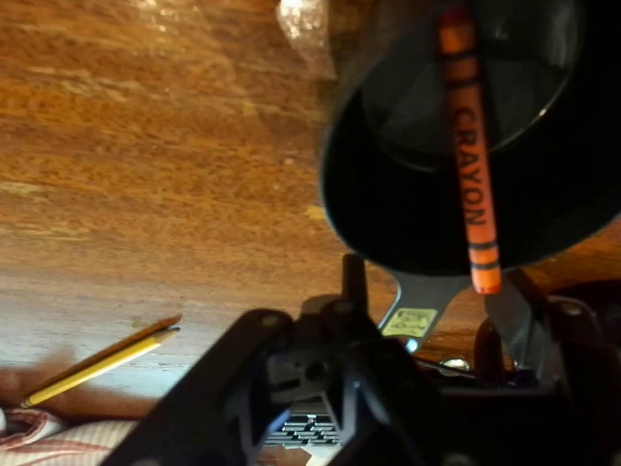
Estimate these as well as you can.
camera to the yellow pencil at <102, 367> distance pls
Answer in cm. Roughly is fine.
29 centimeters

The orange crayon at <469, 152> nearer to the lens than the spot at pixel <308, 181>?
yes

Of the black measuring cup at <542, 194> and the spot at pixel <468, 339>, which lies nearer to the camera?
the black measuring cup at <542, 194>

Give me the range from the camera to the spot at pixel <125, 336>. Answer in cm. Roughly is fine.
27 centimeters

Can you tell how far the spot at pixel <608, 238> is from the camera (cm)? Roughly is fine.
19 centimeters

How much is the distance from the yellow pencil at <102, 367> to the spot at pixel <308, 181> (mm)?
196 millimeters

